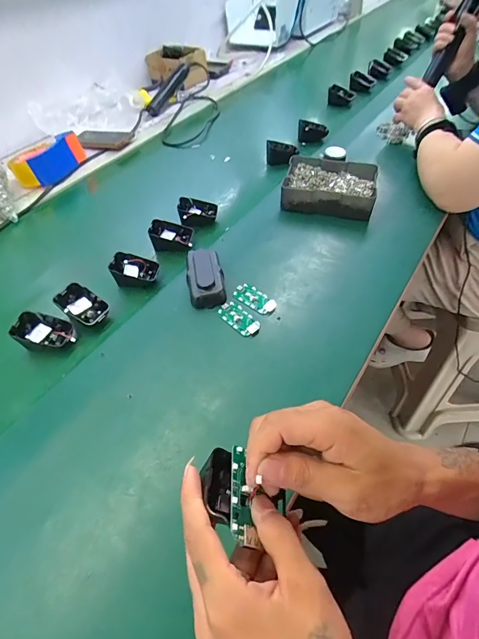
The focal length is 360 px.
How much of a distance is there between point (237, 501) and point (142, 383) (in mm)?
229

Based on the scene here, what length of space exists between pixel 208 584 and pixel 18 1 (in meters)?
1.99

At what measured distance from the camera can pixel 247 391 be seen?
0.42m

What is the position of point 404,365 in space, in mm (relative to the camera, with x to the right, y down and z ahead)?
(506, 140, 1096)

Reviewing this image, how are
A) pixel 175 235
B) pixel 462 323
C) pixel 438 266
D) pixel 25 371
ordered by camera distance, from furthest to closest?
1. pixel 462 323
2. pixel 438 266
3. pixel 175 235
4. pixel 25 371

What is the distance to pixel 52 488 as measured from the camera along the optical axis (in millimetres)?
363

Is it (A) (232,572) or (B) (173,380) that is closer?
(A) (232,572)

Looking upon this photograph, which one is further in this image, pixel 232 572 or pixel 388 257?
pixel 388 257

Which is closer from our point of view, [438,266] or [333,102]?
[438,266]

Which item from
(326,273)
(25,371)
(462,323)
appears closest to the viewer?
(25,371)

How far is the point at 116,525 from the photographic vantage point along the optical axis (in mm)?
334

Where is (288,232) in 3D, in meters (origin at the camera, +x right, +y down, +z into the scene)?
(0.083, -0.148, 0.608)

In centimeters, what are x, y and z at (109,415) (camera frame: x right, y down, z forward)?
(-14.8, 10.9, 40.9)

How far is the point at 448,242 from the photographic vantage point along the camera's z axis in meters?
0.72

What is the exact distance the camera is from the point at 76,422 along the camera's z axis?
405 millimetres

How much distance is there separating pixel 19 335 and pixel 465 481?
0.49 metres

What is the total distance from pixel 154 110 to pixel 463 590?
1154mm

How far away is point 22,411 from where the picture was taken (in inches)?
16.66

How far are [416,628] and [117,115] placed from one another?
1.22 meters

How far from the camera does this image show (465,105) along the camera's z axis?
33.15 inches

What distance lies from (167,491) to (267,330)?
225 mm

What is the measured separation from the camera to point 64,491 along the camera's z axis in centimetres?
36.0

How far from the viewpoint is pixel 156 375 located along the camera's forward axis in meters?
0.43
